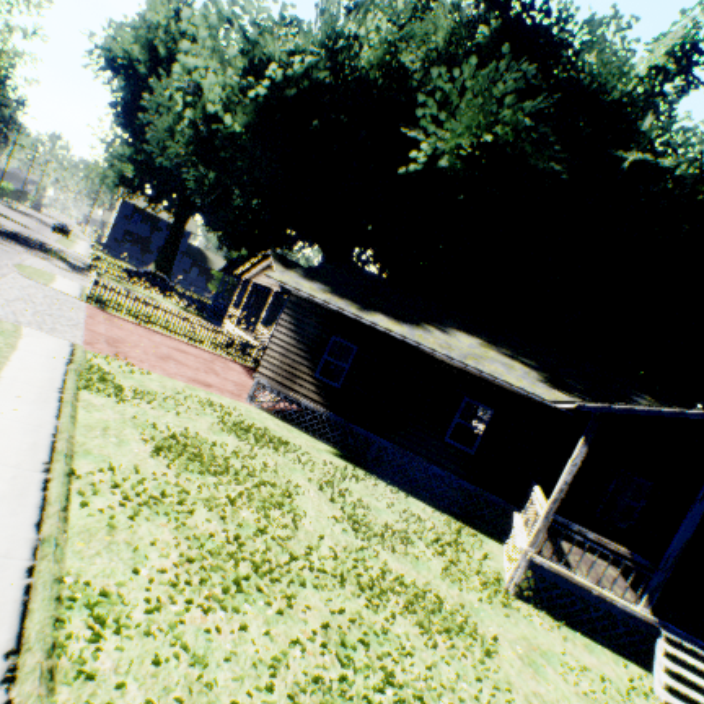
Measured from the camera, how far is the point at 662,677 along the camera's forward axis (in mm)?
9507

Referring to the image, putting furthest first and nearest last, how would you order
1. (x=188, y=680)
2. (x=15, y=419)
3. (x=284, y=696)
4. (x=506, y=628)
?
(x=506, y=628), (x=15, y=419), (x=284, y=696), (x=188, y=680)

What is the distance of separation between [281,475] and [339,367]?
14955mm

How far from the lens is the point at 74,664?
14.6ft

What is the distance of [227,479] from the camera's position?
1059 cm

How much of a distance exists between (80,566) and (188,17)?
21020mm

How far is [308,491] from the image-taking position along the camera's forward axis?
12095 mm

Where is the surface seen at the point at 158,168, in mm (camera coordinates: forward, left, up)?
(55653, 20175, 18758)

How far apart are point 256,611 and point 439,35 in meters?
23.7

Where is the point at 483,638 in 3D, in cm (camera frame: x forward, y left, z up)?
(861, -224, -494)

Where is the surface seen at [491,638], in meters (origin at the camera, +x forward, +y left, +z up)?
(8.73, -2.42, -5.00)

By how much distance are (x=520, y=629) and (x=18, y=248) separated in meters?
36.5

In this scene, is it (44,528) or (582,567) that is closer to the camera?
(44,528)

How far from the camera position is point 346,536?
34.2ft

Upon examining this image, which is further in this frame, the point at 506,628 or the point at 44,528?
the point at 506,628

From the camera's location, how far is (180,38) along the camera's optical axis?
5013cm

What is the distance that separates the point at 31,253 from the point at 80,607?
35549mm

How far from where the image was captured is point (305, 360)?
1855cm

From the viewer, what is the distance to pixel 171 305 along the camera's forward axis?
43141mm

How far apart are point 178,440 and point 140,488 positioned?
3.04 m

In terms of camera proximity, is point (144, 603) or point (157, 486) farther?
point (157, 486)

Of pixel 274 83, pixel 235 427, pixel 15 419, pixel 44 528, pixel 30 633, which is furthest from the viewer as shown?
pixel 274 83

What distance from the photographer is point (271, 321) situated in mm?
45537
